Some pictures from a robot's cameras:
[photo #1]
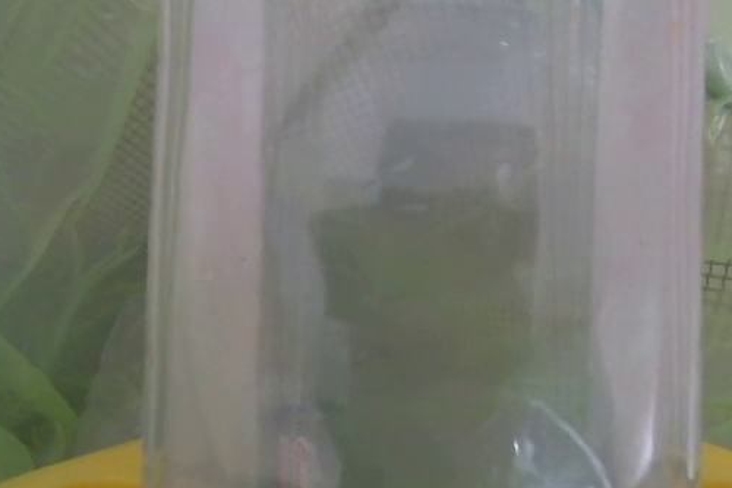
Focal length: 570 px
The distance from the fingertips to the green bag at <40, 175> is 0.107 meters.
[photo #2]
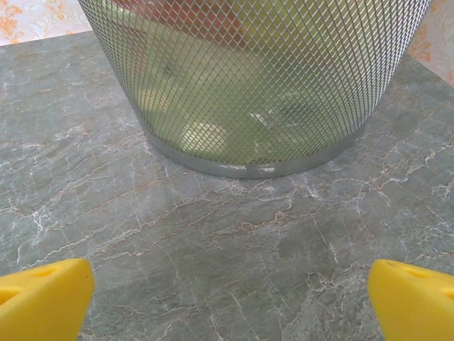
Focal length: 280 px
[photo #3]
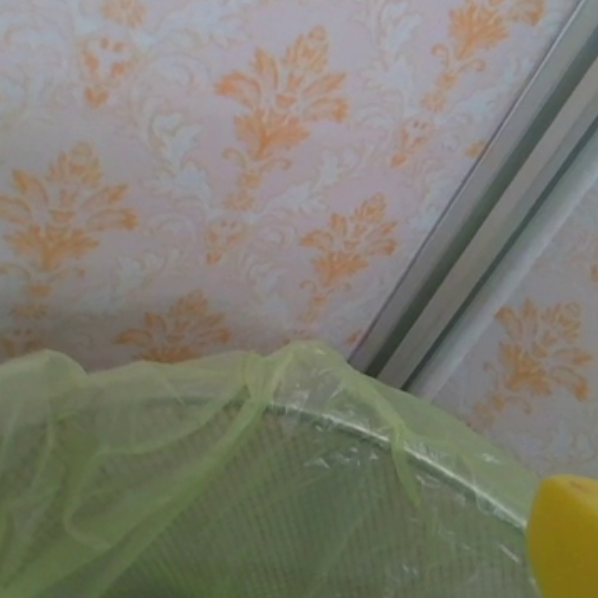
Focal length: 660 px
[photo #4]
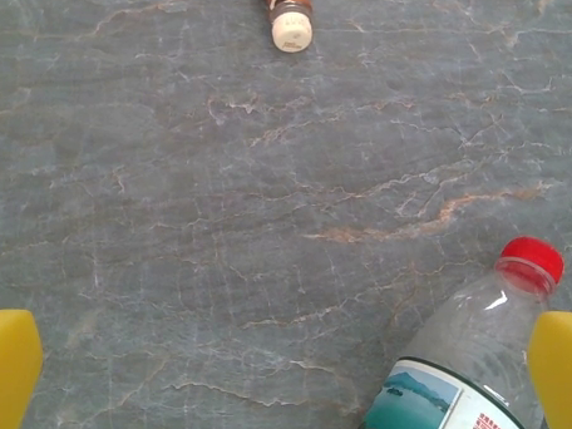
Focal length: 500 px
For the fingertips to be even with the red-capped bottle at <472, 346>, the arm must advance 0.099 meters.
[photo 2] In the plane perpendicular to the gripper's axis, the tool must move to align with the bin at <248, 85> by 0.010 meters to the right and 0.047 meters up.
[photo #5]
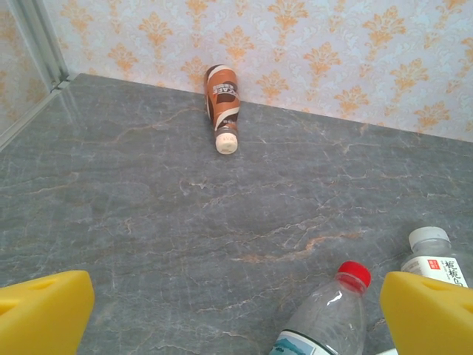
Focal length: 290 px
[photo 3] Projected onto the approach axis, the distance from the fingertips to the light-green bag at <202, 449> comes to 0.091 meters.
